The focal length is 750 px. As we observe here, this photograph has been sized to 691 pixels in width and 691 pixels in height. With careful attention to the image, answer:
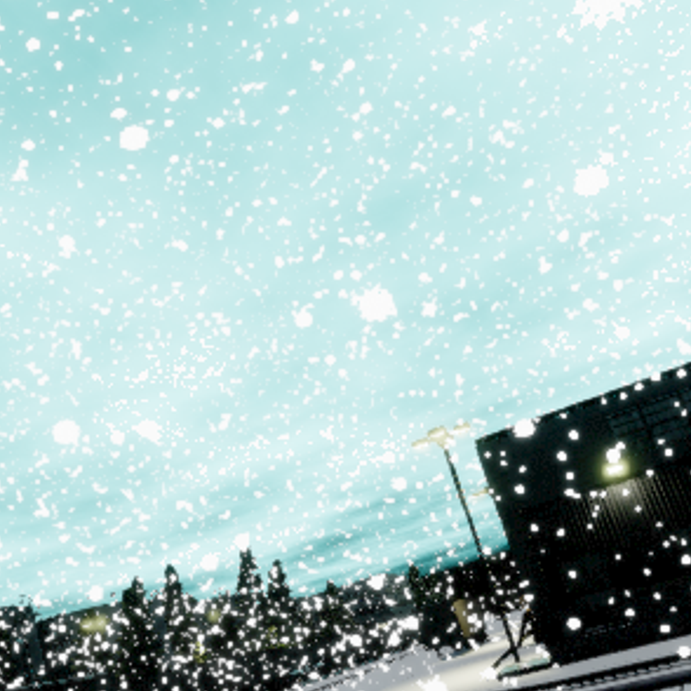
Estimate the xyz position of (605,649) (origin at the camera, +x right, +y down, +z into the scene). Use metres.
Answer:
(8.17, 9.80, 23.44)

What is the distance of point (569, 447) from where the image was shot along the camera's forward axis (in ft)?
84.4

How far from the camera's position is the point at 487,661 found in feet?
110

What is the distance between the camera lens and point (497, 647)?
144 ft

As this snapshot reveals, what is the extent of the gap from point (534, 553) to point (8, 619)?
50.4 meters

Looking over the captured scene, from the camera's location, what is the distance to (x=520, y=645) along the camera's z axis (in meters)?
41.7

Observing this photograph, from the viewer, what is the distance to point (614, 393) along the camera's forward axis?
84.4ft

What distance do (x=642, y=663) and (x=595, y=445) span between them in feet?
26.1

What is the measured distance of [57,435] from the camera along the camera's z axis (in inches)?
177

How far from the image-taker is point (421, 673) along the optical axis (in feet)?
125

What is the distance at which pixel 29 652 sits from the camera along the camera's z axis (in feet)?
193

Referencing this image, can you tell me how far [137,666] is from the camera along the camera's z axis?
213ft

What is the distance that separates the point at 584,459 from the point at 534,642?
2231 centimetres

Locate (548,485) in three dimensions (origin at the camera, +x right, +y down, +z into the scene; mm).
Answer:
(6636, 4924, 25517)

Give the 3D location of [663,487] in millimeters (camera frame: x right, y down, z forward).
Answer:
(9851, 4774, 24548)
